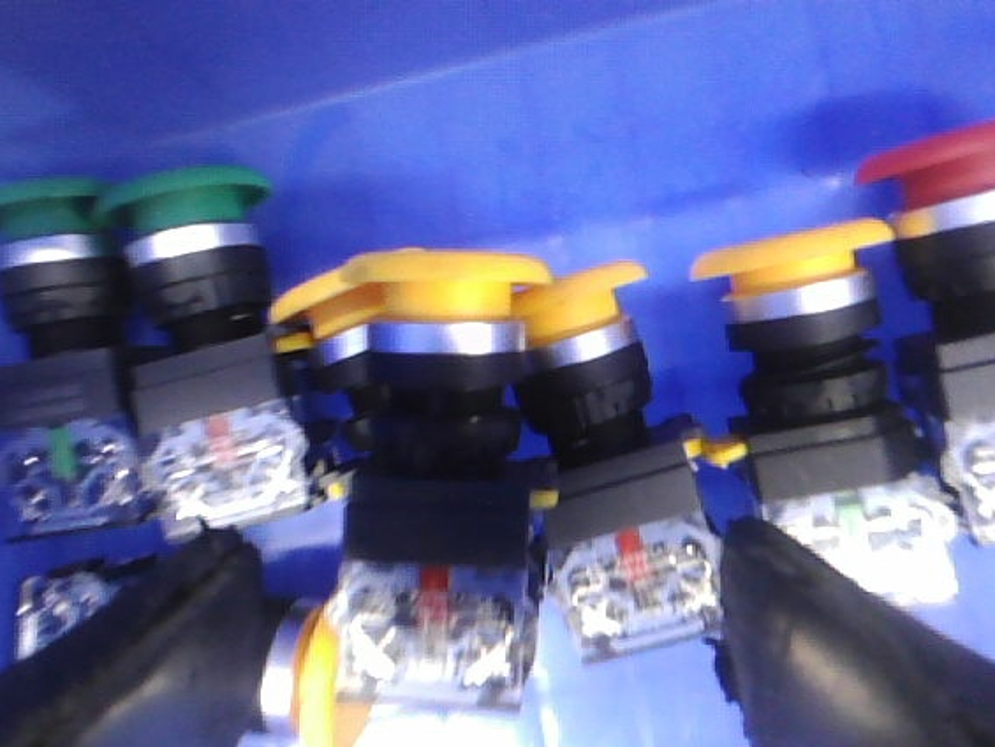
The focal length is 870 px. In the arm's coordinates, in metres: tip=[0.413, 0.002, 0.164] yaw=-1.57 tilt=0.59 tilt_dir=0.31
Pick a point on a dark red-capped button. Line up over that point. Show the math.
Dark red-capped button: at (962, 168)
Spot straight below the gripper: (508, 618)
Error right in the picture ≈ 0.080 m
Error up in the picture ≈ 0.082 m
Picture right, in the arm's axes = (cos(yaw), sin(yaw)) = (cos(-1.57), sin(-1.57)) = (0.001, -1.000)
Picture up, in the arm's axes = (-sin(yaw), cos(yaw)) = (1.000, 0.001)
Move = error right × picture right + error up × picture up = 0.080 × (0.001, -1.000) + 0.082 × (1.000, 0.001) = (0.082, -0.080) m
New position = tip + move = (0.413, 0.002) + (0.082, -0.080) = (0.495, -0.078) m
Distance to move = √(0.082² + (-0.080)²) = 0.115 m
Already lined up (within 0.02 m)? 0.115 ≥ 0.02, so no
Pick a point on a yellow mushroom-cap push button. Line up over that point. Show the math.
Yellow mushroom-cap push button: at (434, 309)
Spot straight below the gripper: (508, 618)
Error right in the picture ≈ -0.012 m
Error up in the picture ≈ 0.051 m
Picture right, in the arm's axes = (cos(yaw), sin(yaw)) = (cos(-1.57), sin(-1.57)) = (0.001, -1.000)
Picture up, in the arm's axes = (-sin(yaw), cos(yaw)) = (1.000, 0.001)
Move = error right × picture right + error up × picture up = -0.012 × (0.001, -1.000) + 0.051 × (1.000, 0.001) = (0.051, 0.012) m
New position = tip + move = (0.413, 0.002) + (0.051, 0.012) = (0.464, 0.014) m
Distance to move = √(0.051² + 0.012²) = 0.052 m
Already lined up (within 0.02 m)? 0.052 ≥ 0.02, so no
